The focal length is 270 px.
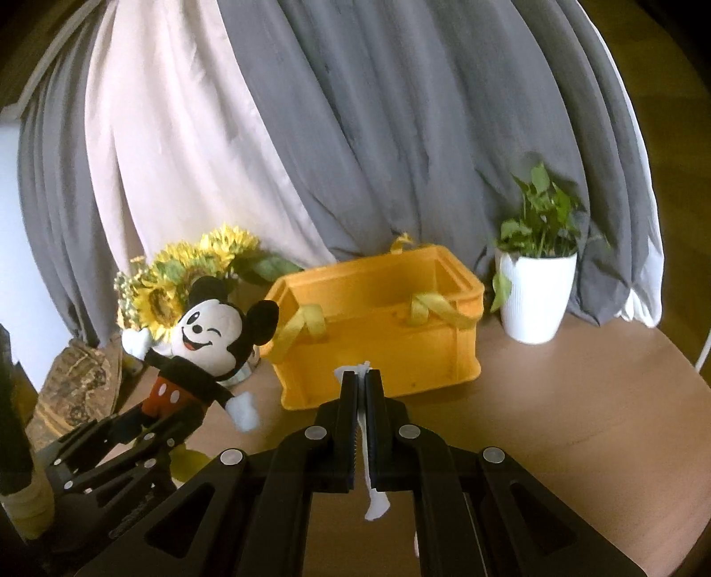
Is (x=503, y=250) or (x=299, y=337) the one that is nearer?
(x=299, y=337)

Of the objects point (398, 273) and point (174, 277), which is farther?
point (398, 273)

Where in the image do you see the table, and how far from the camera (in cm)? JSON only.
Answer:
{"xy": [577, 412], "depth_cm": 24.6}

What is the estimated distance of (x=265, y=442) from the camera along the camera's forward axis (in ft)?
1.077

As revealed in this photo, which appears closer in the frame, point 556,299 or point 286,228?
point 556,299

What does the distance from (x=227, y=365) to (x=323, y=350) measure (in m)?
0.162

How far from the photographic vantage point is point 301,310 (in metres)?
0.302

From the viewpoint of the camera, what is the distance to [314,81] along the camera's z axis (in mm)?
317

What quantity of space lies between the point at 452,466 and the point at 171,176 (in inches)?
23.46

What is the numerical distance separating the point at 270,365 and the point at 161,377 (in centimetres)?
35.6

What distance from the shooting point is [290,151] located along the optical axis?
0.434 metres

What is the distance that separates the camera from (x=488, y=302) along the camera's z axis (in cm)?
50.8

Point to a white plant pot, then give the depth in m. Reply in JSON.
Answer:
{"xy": [535, 293], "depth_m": 0.331}

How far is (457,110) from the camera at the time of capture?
324mm

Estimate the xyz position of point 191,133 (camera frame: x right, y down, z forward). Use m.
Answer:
(-0.317, -0.325, 0.368)

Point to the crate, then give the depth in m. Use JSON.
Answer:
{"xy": [381, 328], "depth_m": 0.306}

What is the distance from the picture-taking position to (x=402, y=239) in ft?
1.432

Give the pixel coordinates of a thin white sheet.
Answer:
(377, 506)

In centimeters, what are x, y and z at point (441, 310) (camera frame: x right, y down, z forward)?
(8.6, 0.5, 27.9)

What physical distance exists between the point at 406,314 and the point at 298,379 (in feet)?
0.551

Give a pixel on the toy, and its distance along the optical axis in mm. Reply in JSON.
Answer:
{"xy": [200, 350], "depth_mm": 156}

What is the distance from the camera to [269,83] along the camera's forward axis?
34.4cm
